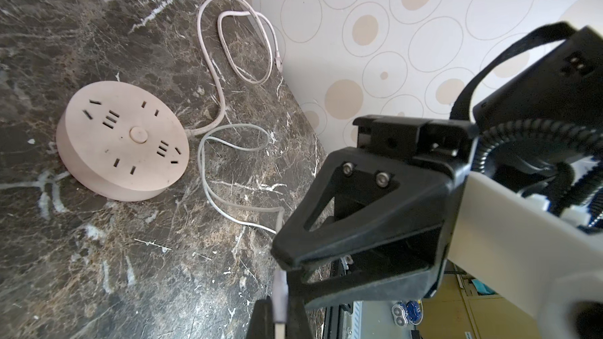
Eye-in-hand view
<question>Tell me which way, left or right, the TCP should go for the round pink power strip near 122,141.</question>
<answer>Left, judging by the image.</answer>
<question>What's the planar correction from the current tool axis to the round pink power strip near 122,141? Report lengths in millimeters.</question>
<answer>It's 132 mm to the left and 29 mm up in the gripper's frame.</answer>
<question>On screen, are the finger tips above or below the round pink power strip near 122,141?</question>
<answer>The finger tips appear below the round pink power strip near 122,141 in the frame.</answer>
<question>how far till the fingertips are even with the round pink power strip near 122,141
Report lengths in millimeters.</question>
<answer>123 mm or so.</answer>
